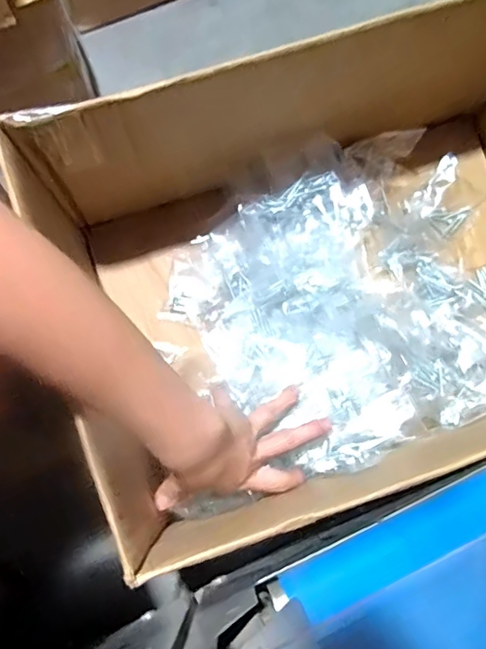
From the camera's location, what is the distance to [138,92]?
1.366 feet

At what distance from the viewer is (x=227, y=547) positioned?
34.7 centimetres

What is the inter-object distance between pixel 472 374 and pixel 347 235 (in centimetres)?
21.7

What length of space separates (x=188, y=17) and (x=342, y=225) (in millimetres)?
496

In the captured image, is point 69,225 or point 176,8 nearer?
point 69,225

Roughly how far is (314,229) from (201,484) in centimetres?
32.9

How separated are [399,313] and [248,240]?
0.654 ft

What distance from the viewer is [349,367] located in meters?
0.516

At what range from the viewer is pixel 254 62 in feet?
1.423

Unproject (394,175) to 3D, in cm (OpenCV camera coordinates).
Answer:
(19.4, -18.0, 63.4)

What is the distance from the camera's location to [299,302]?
22.29 inches

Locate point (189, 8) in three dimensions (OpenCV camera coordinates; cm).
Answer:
(-8.0, -49.4, 84.1)

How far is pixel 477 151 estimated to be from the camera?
0.646m

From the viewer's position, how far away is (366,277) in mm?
601

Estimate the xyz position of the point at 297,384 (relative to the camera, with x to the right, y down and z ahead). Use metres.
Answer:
(0.062, 0.069, 0.529)

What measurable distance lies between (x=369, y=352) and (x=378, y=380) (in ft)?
0.103

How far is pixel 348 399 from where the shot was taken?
1.653 ft

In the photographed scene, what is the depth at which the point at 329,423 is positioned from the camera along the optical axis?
50.2 centimetres

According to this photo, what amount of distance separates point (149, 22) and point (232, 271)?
0.507 m
